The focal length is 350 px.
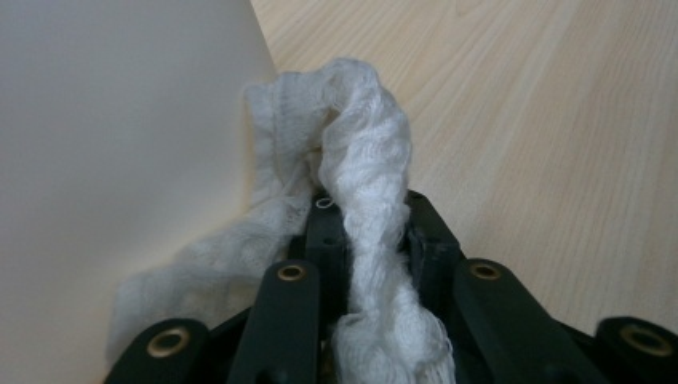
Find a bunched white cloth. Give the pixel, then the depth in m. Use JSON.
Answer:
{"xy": [363, 151], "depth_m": 0.090}

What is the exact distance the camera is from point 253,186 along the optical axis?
11.6 centimetres

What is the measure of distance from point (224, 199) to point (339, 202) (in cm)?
4.4

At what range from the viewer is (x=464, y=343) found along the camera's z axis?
6.6 cm

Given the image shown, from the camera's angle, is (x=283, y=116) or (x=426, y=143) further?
(x=426, y=143)

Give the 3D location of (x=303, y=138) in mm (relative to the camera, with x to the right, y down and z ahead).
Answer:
(-11, -16, 103)

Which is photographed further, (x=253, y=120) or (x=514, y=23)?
(x=514, y=23)

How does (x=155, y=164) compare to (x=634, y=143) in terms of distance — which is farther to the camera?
(x=634, y=143)

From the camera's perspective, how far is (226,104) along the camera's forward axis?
0.338 feet

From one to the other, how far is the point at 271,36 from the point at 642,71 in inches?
9.27

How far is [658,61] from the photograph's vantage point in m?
0.17

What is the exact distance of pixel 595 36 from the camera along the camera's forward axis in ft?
0.63

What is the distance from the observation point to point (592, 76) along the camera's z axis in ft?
0.58

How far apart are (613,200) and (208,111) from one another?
155mm

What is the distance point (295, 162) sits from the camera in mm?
107

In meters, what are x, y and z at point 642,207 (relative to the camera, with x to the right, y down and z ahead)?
(0.119, 0.006, 0.135)

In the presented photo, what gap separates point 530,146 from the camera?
161mm

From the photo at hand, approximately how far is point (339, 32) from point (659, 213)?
0.691 feet
